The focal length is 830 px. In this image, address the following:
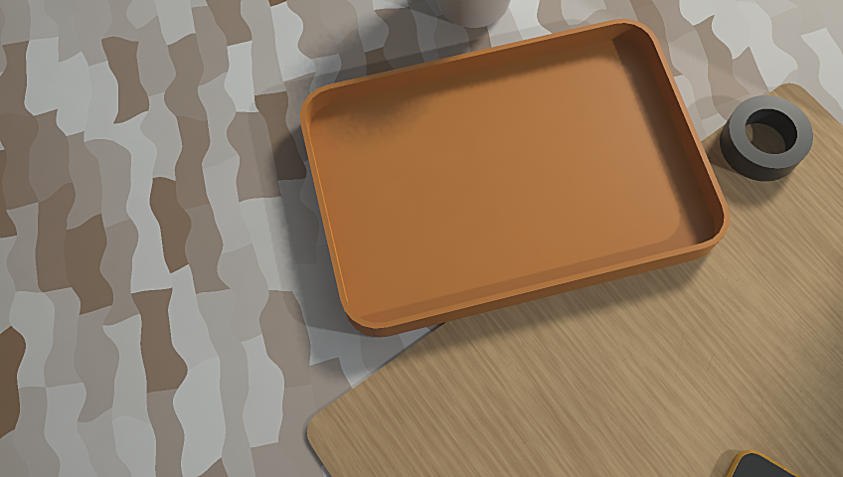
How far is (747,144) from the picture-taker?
1.682 feet

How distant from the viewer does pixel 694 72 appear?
1.825 ft

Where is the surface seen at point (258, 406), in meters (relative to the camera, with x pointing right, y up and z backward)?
(-0.095, -0.098, -0.482)

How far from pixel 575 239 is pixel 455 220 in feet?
0.24

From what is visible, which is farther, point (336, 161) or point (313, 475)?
point (336, 161)

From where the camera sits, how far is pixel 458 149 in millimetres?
534

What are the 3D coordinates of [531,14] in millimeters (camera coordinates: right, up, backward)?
(76, 156, -576)

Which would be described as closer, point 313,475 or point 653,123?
point 313,475

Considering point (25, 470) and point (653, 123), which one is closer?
point (25, 470)

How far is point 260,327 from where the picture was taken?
499mm

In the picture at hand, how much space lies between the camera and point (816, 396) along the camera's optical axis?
1.560 ft

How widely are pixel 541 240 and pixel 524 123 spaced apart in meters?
0.08

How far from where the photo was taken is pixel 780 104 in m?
0.52

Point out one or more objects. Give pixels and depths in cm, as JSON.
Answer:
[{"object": "tray", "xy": [508, 176], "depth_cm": 52.6}]

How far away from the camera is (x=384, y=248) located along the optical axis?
1.674 ft

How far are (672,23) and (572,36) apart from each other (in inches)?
3.13

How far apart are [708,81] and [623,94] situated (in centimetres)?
6.0

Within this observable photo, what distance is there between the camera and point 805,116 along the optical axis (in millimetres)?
519
